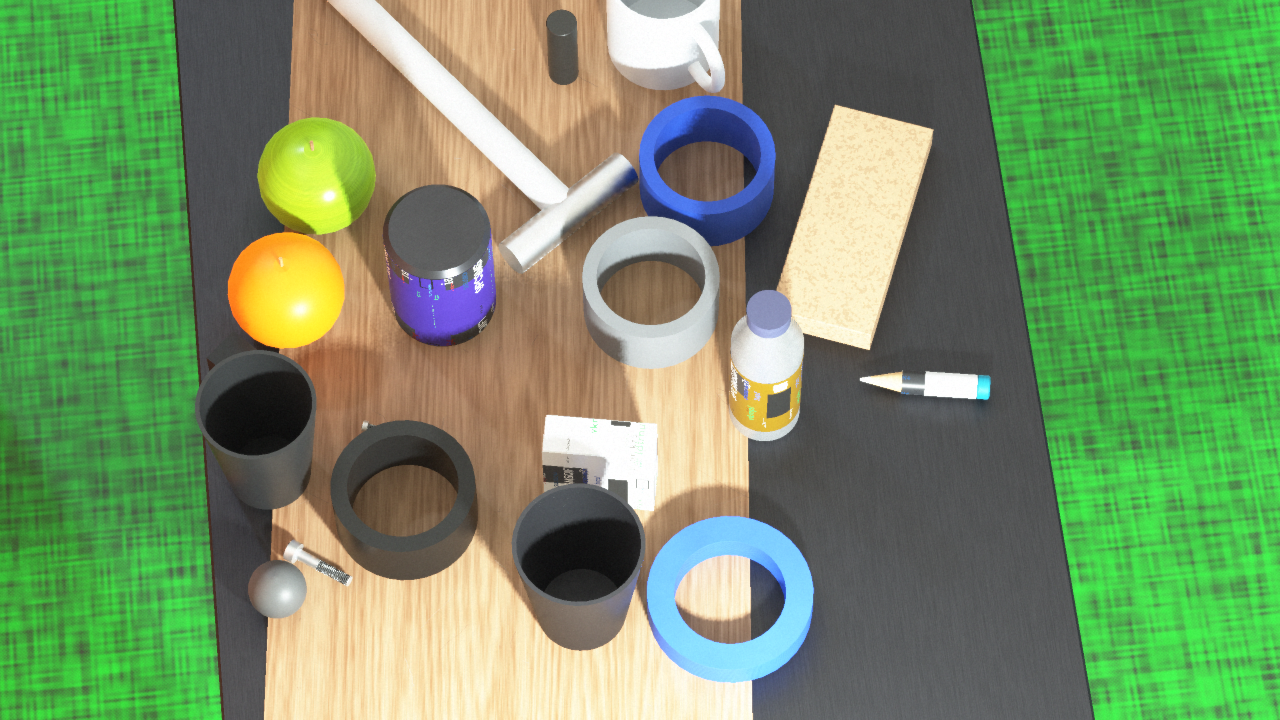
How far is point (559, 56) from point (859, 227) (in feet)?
0.822

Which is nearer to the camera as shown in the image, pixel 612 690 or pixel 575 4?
pixel 612 690

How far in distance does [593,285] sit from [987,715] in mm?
406

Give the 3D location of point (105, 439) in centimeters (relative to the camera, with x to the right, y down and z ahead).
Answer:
(-46.3, 6.9, 351.9)

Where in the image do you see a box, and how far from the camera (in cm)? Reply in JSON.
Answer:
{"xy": [853, 224], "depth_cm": 288.0}

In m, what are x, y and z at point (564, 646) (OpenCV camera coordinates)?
(-0.051, 0.194, 2.758)

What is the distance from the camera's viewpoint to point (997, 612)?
2.772 metres

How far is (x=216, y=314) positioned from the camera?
113.30 inches

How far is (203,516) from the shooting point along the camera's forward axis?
3.486 meters

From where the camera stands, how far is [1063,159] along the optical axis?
11.934 ft

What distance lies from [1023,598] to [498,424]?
0.384 meters

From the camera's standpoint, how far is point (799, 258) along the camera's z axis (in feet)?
9.411

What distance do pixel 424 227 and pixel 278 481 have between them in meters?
0.200

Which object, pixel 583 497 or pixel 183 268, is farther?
pixel 183 268

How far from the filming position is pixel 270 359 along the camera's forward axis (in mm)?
2746

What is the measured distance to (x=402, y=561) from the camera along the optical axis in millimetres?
2756

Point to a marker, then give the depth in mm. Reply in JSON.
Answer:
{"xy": [934, 384], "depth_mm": 2832}

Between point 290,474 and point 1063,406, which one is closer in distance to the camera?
point 290,474

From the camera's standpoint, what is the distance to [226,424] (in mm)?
2788
